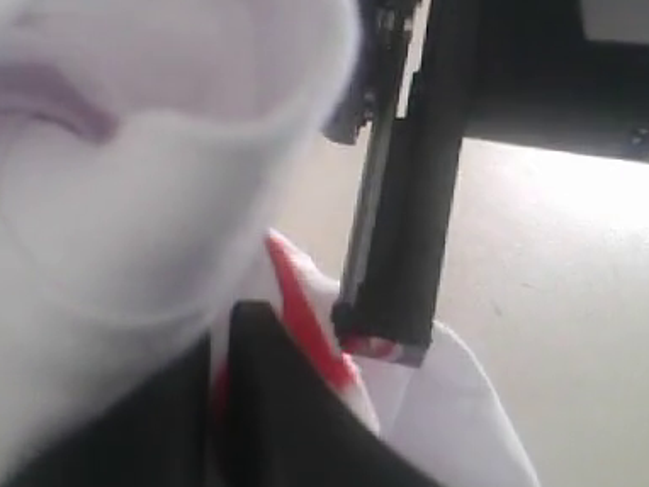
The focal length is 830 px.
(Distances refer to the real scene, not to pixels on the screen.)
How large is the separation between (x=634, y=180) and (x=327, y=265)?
214 mm

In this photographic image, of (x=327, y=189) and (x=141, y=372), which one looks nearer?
(x=141, y=372)

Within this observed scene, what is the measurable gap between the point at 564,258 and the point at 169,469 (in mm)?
330

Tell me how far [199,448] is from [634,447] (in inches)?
12.89

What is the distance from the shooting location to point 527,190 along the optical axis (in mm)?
381

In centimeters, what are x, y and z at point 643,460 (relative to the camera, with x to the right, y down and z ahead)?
(12.8, 8.7, 36.7)

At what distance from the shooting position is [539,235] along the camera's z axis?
37.5 centimetres

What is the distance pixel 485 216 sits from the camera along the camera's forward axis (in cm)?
35.7

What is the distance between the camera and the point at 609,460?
0.353 m

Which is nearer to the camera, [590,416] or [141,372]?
[141,372]

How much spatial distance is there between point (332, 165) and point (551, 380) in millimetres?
124

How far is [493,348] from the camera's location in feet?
1.096

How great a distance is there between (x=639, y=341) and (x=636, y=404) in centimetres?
3.1

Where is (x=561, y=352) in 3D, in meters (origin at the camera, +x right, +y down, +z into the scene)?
(0.095, 0.043, 0.358)

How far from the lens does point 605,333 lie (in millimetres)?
380

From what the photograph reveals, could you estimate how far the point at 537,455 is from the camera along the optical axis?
1.082 ft

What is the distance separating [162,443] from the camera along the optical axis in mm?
76

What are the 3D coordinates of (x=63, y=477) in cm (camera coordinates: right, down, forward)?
(-2.1, 1.9, 6.9)

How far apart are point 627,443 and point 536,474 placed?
2.34 inches

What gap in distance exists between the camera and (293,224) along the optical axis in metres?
0.291
